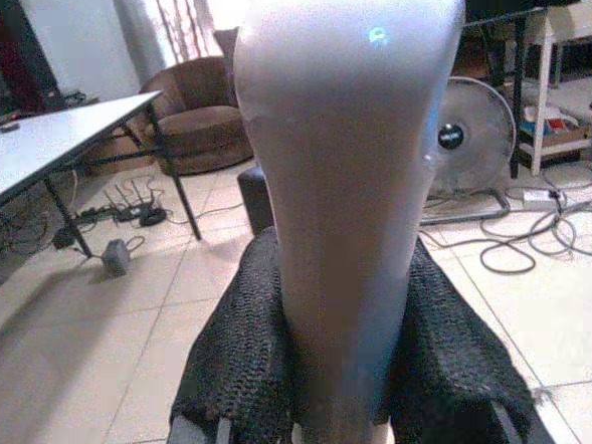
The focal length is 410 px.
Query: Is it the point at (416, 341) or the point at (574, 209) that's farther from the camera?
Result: point at (574, 209)
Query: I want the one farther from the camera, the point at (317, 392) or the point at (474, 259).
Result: point at (474, 259)
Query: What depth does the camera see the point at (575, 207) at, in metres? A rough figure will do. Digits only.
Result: 1.4
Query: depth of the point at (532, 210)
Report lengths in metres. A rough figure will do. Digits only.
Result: 1.4
